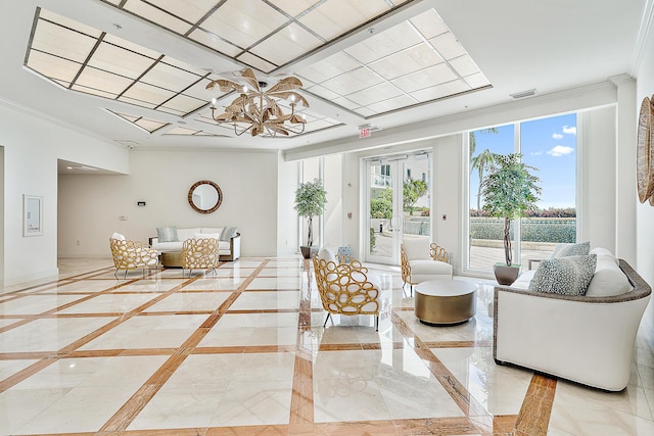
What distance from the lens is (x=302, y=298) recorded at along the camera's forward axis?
16.1ft

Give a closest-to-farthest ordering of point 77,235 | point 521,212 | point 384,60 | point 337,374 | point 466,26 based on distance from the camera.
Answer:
point 337,374, point 466,26, point 384,60, point 521,212, point 77,235

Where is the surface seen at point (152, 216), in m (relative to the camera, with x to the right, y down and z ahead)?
(-5.14, -0.03, 9.43)

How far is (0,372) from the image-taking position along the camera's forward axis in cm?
254

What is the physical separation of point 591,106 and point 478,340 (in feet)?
13.0

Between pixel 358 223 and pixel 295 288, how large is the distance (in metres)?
3.63

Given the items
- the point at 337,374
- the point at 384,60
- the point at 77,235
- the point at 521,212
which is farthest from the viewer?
the point at 77,235

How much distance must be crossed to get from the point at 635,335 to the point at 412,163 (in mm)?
6041

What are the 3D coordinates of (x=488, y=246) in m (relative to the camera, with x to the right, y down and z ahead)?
(3.35, 0.59, 6.61)

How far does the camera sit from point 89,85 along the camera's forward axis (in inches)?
195

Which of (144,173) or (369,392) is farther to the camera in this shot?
(144,173)

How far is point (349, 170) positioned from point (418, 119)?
2806 mm

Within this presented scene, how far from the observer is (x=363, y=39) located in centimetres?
357

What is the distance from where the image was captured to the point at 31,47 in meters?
3.81

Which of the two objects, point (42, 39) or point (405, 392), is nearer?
point (405, 392)

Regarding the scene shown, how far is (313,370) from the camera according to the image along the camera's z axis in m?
2.59

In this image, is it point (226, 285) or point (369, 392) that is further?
point (226, 285)

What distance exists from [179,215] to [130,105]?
4.28 metres

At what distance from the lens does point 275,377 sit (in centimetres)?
246

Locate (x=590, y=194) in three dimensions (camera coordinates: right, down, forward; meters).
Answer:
(4.29, -0.38, 5.21)

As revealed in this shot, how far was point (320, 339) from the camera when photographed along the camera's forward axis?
3.26 meters

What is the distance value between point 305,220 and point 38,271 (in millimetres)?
6653

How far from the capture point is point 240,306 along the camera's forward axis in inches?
174
